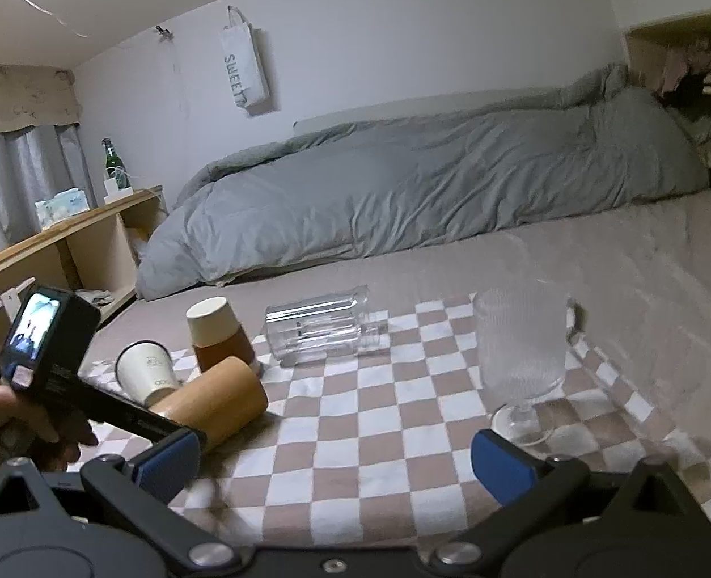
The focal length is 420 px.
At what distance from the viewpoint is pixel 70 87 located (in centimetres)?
131.8

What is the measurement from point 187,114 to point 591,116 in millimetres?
1479

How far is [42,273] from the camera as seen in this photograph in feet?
3.51

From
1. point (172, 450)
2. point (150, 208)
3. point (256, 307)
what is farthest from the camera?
point (150, 208)

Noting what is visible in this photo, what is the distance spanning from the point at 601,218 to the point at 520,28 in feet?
2.71

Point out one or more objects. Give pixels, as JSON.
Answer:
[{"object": "frosted stemmed glass", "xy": [523, 353]}]

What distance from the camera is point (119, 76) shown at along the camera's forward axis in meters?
1.34

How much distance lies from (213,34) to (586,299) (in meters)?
1.48

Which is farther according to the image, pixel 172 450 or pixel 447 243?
pixel 447 243

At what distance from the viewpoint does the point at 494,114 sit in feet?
4.25

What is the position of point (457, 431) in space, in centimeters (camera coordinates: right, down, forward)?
(9.1, 12.4, 34.9)

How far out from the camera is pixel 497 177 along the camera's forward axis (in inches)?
45.26

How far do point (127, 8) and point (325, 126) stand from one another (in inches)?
33.41

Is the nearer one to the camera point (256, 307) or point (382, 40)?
point (256, 307)

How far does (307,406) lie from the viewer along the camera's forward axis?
0.44m

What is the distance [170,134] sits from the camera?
1.44 metres

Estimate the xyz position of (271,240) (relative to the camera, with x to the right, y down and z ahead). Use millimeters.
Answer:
(-228, -136, 1142)

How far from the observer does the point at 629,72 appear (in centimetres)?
125.5
